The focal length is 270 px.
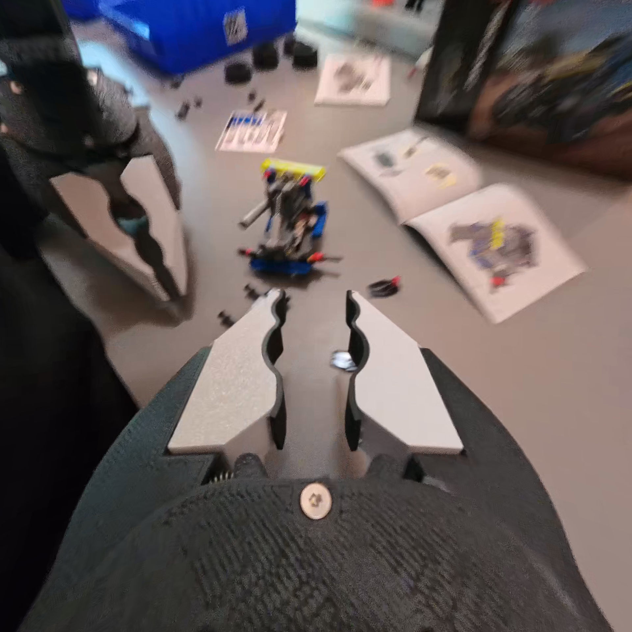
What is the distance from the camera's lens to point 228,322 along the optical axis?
22.4 cm

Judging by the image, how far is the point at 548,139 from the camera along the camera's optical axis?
0.29 m

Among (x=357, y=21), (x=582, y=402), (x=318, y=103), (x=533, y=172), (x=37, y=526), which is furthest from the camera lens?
(x=357, y=21)

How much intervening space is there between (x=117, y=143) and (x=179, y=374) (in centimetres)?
19.5

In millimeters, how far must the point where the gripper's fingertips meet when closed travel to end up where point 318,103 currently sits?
376

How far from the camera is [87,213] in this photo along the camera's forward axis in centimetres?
18.0

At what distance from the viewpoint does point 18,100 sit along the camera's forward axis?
0.532ft

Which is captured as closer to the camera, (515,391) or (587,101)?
(515,391)

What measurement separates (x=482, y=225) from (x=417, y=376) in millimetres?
230

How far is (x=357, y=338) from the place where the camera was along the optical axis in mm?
102

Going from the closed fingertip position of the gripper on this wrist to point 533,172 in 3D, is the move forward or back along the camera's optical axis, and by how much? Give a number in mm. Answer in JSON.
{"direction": "forward", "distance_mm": 151}

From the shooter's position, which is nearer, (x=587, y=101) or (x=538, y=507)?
(x=538, y=507)

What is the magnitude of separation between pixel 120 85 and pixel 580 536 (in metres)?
0.41

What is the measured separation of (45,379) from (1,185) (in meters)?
0.18

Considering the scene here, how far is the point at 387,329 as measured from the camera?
0.10 m

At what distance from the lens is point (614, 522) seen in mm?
157

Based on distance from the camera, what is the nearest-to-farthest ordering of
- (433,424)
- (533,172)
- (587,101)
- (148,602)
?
(148,602) → (433,424) → (587,101) → (533,172)

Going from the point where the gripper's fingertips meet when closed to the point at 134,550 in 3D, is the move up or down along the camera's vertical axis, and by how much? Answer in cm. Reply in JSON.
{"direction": "down", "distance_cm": 5.3}

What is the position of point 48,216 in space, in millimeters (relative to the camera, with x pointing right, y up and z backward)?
(-293, 109, -290)

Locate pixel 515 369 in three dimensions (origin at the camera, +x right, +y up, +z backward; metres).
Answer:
(0.152, -0.041, -0.201)

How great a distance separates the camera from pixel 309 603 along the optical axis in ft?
0.13

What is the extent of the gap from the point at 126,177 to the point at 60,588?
223 mm

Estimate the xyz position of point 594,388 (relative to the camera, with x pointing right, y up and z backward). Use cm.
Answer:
(20.3, -5.3, -19.3)

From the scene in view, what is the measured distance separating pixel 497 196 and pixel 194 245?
30.3cm

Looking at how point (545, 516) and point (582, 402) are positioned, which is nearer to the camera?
point (545, 516)

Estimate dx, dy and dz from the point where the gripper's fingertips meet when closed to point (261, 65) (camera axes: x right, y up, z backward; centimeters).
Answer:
(-8.8, 39.2, -27.7)

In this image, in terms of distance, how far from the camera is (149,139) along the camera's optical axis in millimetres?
194
